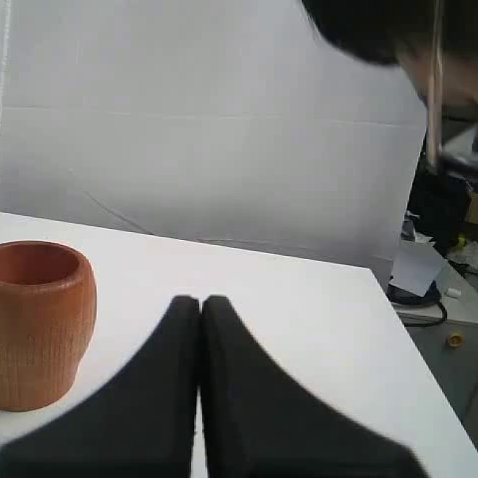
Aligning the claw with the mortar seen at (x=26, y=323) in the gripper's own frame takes 11.8 cm left and 11.8 cm down.
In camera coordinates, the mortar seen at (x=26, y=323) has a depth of 35.1 cm.
